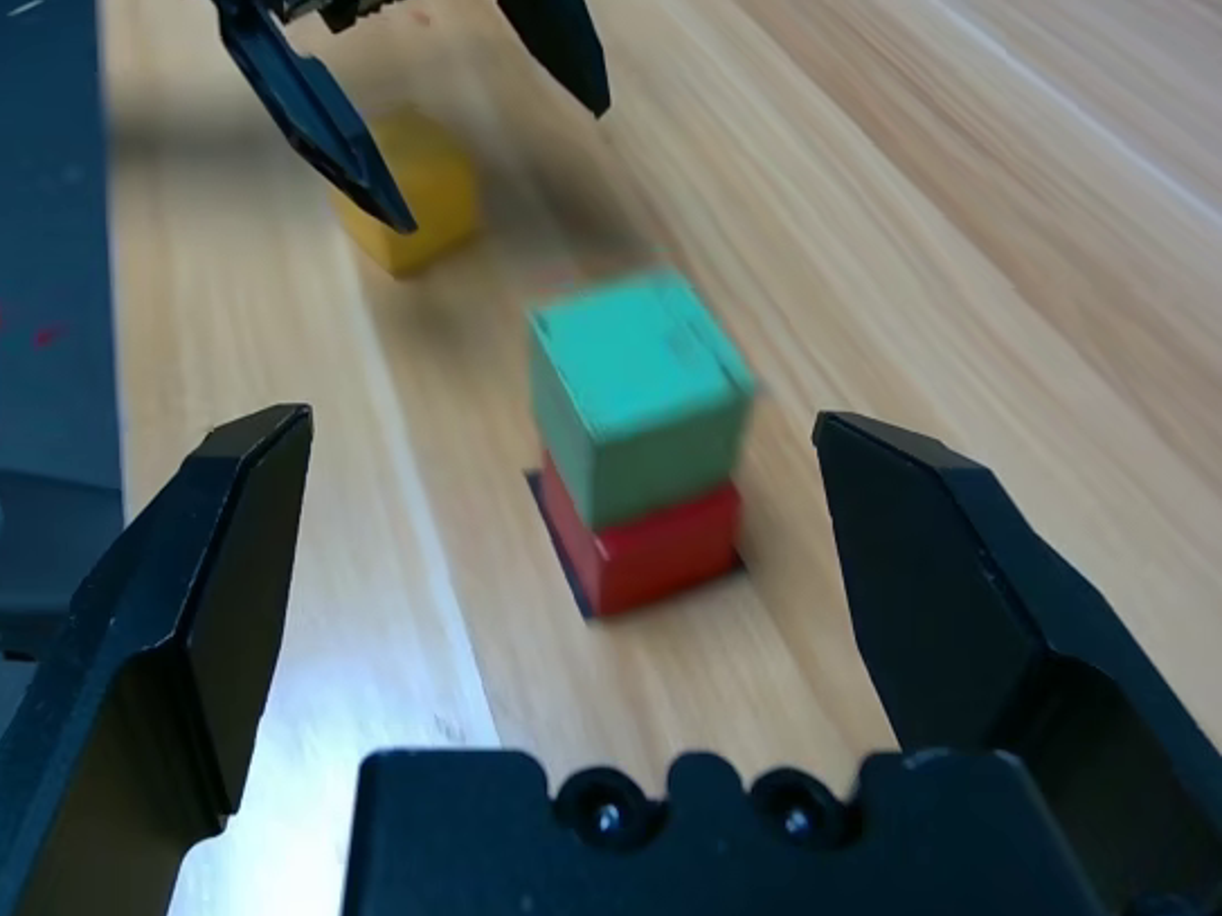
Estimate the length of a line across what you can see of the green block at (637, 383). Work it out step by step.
Actual size ≈ 5.5 cm
Edge pixels: (603, 285), (679, 500)
Apparent size = sqrt((679 - 603)^2 + (500 - 285)^2) = 228 px
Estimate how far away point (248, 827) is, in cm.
21.8
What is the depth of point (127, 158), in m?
0.392
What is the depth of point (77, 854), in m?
0.067
